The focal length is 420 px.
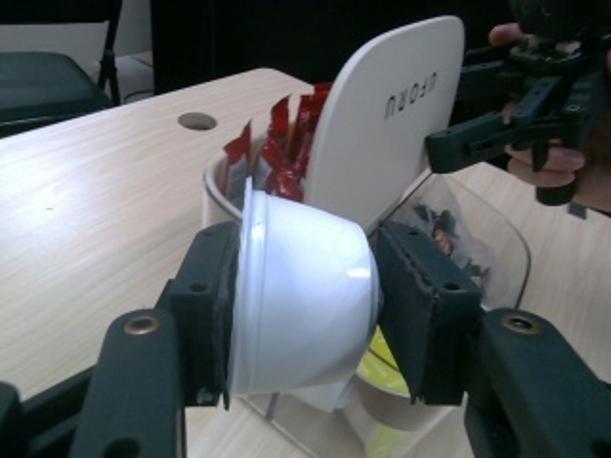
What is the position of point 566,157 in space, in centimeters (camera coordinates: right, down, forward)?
(16.6, -4.6, 28.0)

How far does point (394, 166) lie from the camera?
209mm

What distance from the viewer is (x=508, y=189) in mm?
547

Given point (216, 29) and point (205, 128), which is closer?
point (205, 128)

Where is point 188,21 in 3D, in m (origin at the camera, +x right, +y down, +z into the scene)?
(-0.386, -0.680, 1.325)

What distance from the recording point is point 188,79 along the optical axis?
1.444m

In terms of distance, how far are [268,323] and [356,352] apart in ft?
0.069

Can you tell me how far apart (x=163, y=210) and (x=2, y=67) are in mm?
1038

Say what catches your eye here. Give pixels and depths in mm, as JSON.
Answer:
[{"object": "white pod cup", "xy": [302, 294], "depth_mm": 79}]

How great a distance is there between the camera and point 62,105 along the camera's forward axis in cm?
97.2

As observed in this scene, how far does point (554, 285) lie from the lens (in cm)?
41.9

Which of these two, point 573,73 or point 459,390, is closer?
point 459,390

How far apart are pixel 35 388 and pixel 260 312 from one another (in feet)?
0.767

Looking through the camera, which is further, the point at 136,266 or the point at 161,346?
the point at 136,266

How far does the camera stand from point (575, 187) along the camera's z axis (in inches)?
12.30

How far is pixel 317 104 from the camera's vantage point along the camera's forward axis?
0.824ft

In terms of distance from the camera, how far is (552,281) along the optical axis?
42.1 cm

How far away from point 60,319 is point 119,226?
104 mm
